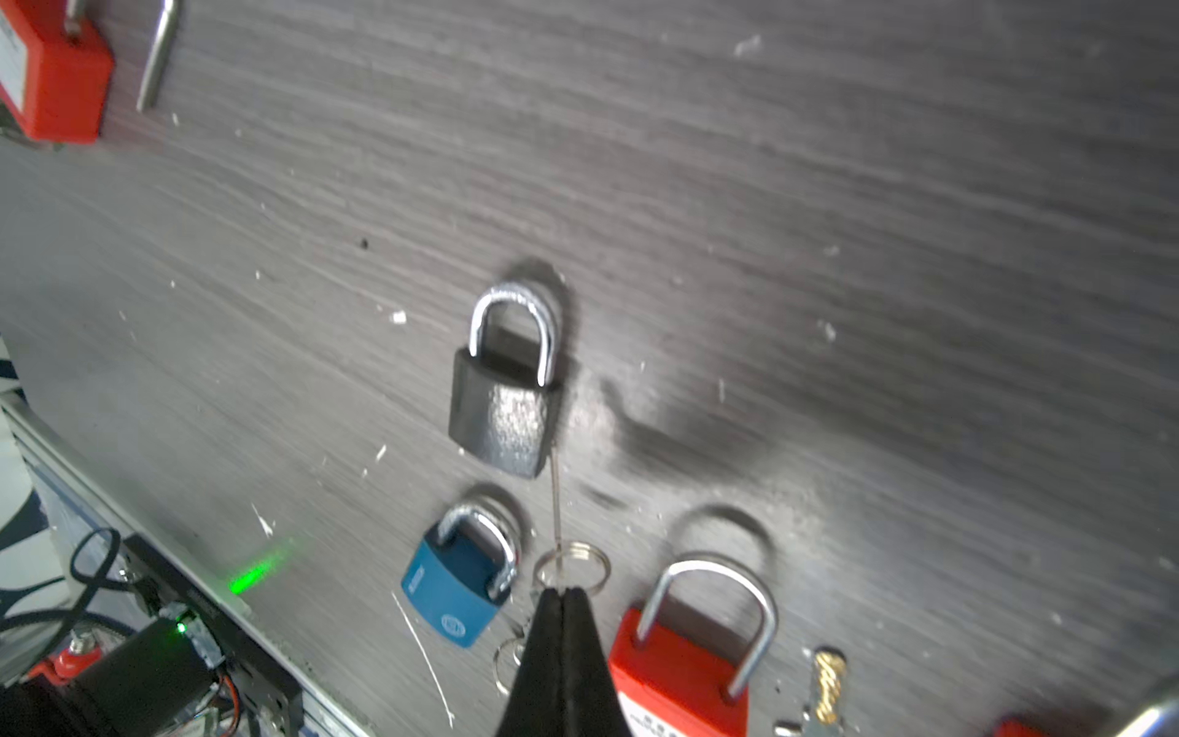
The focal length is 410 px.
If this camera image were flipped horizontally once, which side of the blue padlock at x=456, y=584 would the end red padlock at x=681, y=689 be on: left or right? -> left
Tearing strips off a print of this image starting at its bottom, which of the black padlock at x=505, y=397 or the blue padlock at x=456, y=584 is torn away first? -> the blue padlock
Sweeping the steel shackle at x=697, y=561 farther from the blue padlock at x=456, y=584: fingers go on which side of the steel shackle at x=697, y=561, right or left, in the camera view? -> left
